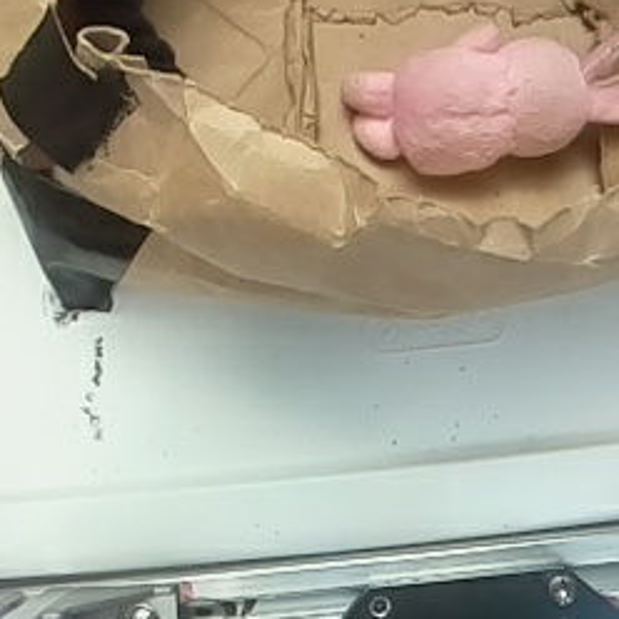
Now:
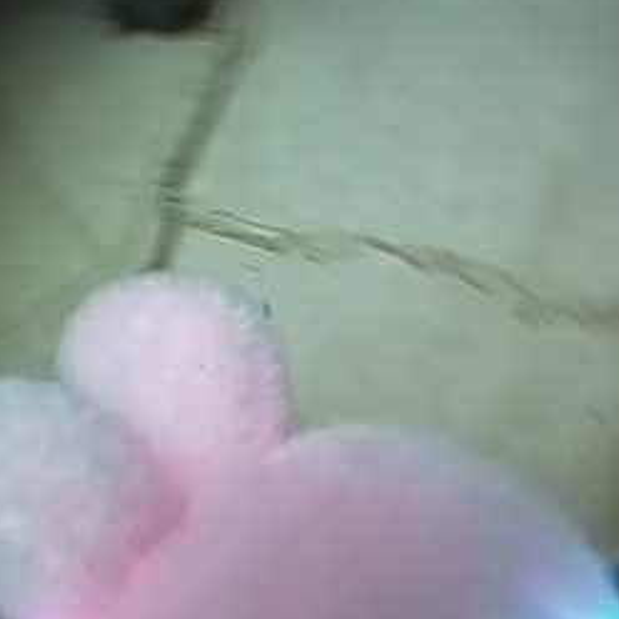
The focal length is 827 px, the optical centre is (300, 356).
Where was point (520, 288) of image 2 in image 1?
[506, 8]
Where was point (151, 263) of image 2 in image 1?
[304, 46]
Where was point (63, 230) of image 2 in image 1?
[242, 44]
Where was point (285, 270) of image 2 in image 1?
[378, 32]
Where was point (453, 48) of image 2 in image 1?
out of view
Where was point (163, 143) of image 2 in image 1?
out of view
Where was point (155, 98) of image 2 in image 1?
out of view
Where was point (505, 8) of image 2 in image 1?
out of view
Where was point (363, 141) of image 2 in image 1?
out of view
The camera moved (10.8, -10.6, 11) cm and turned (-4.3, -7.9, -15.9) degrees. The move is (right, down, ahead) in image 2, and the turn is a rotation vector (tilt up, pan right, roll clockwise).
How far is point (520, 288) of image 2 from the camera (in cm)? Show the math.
In image 1: (506, 8)
Lens distortion: small
With the camera's turn undone = (506, 8) rotated by (4.3, 7.9, 15.9) degrees = (747, 5)
Disparity in y = 5 − 288 = -283 px
Pixels from centre = 5 − 356 = -351 px
Depth = (focal length × move down − pixels from centre × move ahead) ÷ disparity = (827 × (-10.6) − (-351) × 11) ÷ (-283) = (-8766.2 − (-3861)) ÷ (-283) = -4905.2 ÷ (-283) = 17.3 cm
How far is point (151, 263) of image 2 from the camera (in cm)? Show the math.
In image 1: (304, 46)
Lens distortion: small
With the camera's turn undone = (304, 46) rotated by (4.3, 7.9, 15.9) degrees = (518, -3)
Disparity in x = 518 − 151 = 367 px
Pixels from centre = 518 − 300 = 218 px
Depth = (focal length × move right − pixels from centre × move ahead) ÷ disparity = (827 × 10.8 − 218 × 11) ÷ 367 = (8931.6 − 2398) ÷ 367 = 6533.6 ÷ 367 = 17.8 cm
